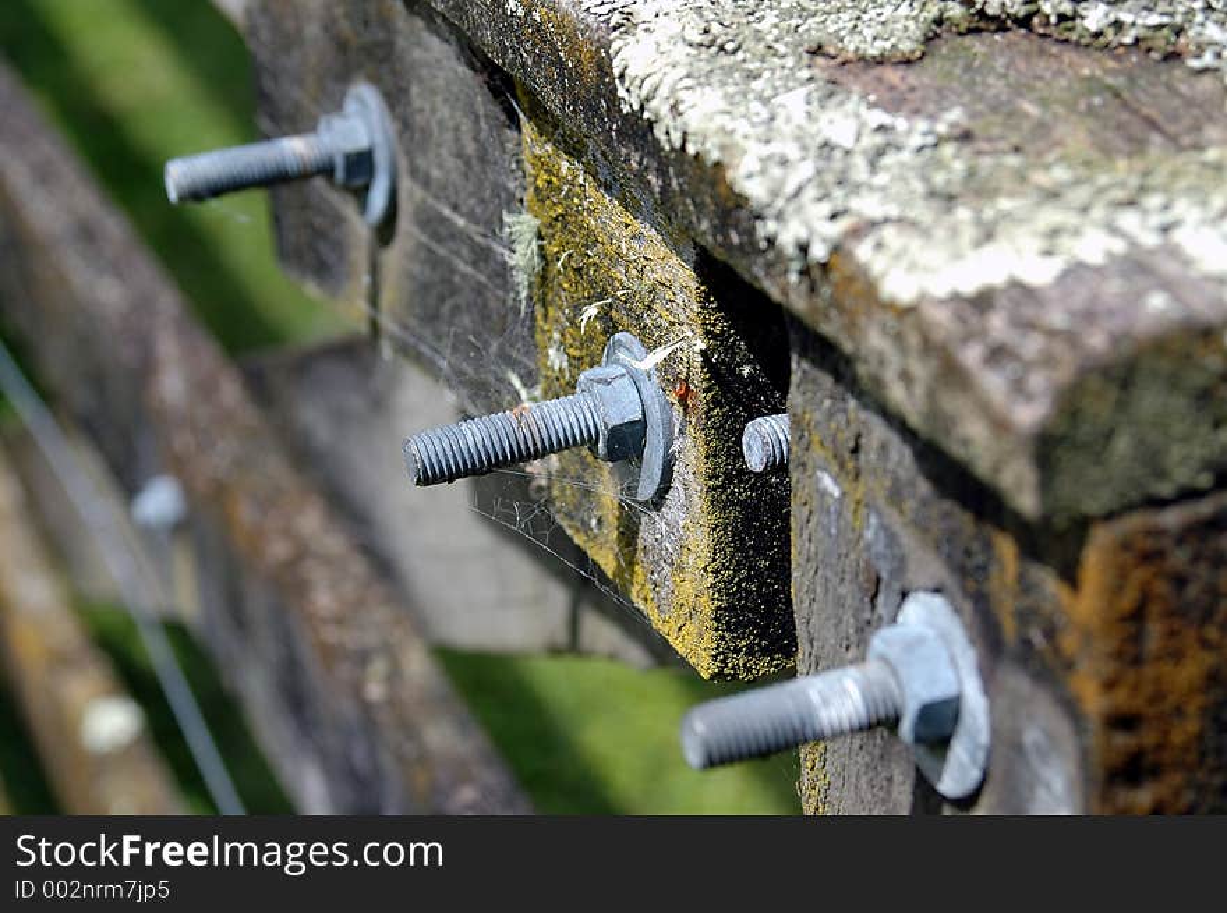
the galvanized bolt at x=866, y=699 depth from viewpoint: 0.464 m.
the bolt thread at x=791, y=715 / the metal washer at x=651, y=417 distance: 0.101 m.
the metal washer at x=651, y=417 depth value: 0.549 m.
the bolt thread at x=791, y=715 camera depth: 0.470 m.
